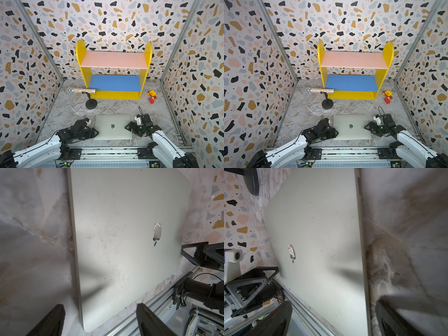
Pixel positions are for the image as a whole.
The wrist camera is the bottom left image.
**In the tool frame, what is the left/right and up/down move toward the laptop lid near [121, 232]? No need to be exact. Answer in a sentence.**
Move the gripper 25 mm to the right and 58 mm up.

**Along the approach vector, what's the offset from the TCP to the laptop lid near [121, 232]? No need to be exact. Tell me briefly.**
55 mm ahead.

